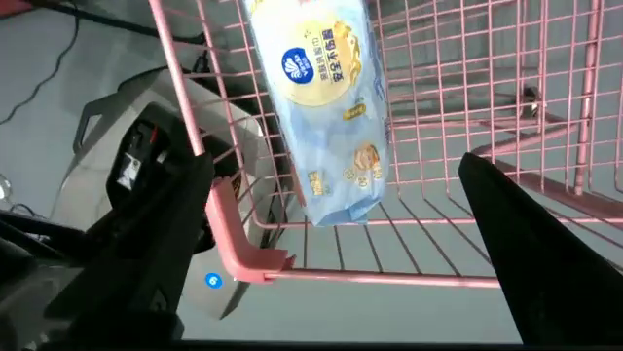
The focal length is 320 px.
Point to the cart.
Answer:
(248, 258)

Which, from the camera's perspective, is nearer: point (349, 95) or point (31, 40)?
point (349, 95)

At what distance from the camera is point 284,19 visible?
229 millimetres

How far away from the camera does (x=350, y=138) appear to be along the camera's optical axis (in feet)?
0.762

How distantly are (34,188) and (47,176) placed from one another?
9.7 centimetres

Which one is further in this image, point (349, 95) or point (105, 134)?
point (105, 134)

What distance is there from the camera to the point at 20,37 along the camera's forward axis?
1.005m

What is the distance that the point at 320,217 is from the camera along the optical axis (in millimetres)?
244

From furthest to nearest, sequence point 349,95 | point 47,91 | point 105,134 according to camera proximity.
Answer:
point 47,91, point 105,134, point 349,95

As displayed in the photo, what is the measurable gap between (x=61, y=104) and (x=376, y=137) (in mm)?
1249

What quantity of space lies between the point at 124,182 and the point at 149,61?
0.375 m

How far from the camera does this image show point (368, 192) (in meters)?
0.239

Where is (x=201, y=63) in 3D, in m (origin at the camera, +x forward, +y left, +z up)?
(0.777, 0.260, 0.275)

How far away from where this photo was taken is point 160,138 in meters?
0.818

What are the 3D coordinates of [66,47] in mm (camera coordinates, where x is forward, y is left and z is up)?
(1001, 760, 407)

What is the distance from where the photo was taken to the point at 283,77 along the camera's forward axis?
23.4 cm

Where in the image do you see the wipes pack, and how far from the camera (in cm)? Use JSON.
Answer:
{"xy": [326, 98], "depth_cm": 23.2}

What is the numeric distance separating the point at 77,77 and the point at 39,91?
0.526ft

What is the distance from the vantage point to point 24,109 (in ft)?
3.640
